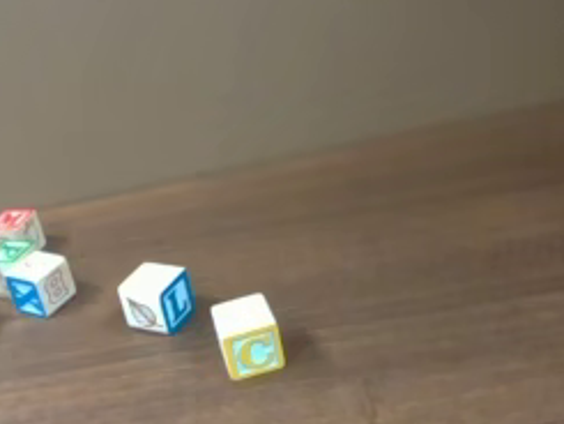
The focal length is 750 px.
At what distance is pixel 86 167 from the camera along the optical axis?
613mm

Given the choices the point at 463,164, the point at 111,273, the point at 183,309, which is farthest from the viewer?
the point at 463,164

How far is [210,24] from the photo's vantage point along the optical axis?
1.890 feet

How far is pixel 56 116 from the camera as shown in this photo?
58.9cm

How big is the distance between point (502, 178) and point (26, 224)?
1.128 ft

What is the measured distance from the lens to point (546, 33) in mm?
623

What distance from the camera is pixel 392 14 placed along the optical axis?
0.597 metres

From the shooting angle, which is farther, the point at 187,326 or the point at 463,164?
the point at 463,164

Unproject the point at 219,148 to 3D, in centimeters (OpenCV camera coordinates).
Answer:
(-5.4, -5.3, 62.4)

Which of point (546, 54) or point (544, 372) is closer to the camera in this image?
point (544, 372)

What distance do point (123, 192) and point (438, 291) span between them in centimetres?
29.9

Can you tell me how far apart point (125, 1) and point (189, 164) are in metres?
0.145

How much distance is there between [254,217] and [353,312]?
0.463 ft

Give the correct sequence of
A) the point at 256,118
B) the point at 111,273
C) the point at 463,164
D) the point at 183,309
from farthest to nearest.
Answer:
the point at 256,118 → the point at 463,164 → the point at 111,273 → the point at 183,309

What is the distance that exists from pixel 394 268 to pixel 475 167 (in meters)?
0.140

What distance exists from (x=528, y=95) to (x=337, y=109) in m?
0.159

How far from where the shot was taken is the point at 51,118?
0.590 meters

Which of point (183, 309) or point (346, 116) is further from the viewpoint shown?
point (346, 116)

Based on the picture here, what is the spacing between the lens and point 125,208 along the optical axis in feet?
1.962

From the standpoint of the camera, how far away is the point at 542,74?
0.638 meters

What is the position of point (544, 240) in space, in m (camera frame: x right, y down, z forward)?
(0.154, 0.017, 0.466)

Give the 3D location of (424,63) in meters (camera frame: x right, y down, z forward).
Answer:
(0.112, -0.120, 0.618)

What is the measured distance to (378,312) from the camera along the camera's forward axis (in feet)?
1.401
